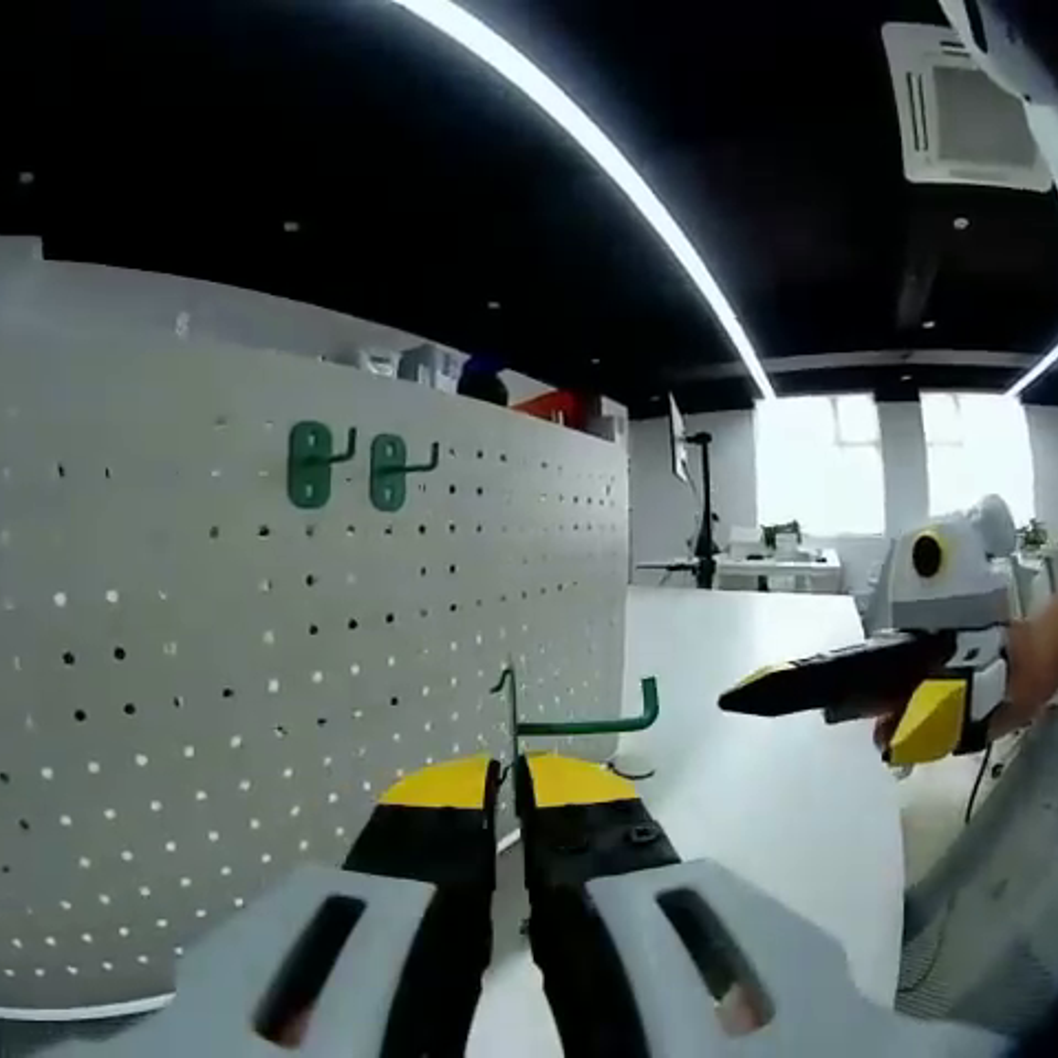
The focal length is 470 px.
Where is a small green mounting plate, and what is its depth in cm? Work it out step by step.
Pixel: (389, 450)
Opposite edges: (389, 435), (389, 512)
Size in the image = 512 − 435 = 77 px
True size ≈ 4.5 cm
Depth = focal length × true size ÷ size in the image = 470 × 4.5 ÷ 77 = 27.5 cm
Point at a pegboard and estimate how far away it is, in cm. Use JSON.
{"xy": [109, 684], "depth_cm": 14.2}
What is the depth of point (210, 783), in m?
0.174
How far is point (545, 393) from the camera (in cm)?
440.6
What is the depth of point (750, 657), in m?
0.882
